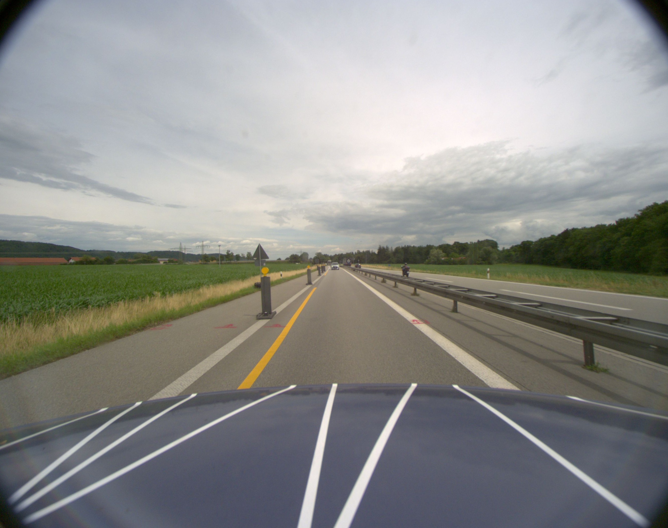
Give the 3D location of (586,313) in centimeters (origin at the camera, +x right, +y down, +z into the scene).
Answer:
(852, 161, 797)

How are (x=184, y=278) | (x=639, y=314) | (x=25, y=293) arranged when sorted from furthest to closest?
1. (x=184, y=278)
2. (x=25, y=293)
3. (x=639, y=314)

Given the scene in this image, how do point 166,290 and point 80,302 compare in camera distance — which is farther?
point 166,290

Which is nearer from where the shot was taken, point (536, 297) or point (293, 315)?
point (293, 315)

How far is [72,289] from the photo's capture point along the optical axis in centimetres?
2566

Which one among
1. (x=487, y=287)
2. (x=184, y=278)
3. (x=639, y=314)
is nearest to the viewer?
(x=639, y=314)

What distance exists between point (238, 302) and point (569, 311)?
13072 millimetres

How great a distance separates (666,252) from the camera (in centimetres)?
7568

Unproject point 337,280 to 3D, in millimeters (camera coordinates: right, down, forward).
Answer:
(241, 1341, 22466)

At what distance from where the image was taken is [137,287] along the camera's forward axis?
2904 centimetres

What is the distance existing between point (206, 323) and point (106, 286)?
32.6 m

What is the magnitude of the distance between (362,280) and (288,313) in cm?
1454

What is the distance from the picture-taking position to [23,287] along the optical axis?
26187 mm

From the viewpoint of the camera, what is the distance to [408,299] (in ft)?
35.7

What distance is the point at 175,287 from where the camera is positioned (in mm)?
26794

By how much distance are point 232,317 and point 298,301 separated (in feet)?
11.1

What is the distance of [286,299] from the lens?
442 inches

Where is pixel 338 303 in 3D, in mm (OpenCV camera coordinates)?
(139, 1527, 9629)

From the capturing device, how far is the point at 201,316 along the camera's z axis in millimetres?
7918

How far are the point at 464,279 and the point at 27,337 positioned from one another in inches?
1106

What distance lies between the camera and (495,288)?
15635mm

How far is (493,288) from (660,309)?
7.00m

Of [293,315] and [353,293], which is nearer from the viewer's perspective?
[293,315]
